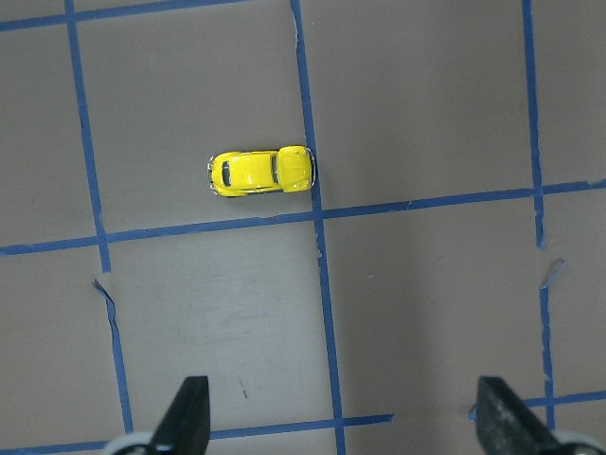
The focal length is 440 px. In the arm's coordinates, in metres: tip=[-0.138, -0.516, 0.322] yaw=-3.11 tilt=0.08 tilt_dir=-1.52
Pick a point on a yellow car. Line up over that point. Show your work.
Yellow car: pixel (285, 170)
Going straight down, the gripper lands at: (320, 270)
Offset right in the image ≈ -0.034 m
Offset up in the image ≈ 0.108 m
Image right, in the arm's axes = (cos(yaw), sin(yaw)) = (cos(-3.11), sin(-3.11)) = (-1.000, -0.032)
Image up, in the arm's axes = (-sin(yaw), cos(yaw)) = (0.032, -1.000)
Move = offset right · image right + offset up · image up = -0.034 · (-1.000, -0.032) + 0.108 · (0.032, -1.000) = (0.037, -0.107) m
Target = tip + move = (-0.138, -0.516) + (0.037, -0.107) = (-0.101, -0.623) m
Distance to move = √(0.037² + (-0.107)²) = 0.113 m
Lined up before moving (within 0.02 m)? 0.113 ≥ 0.02, so no
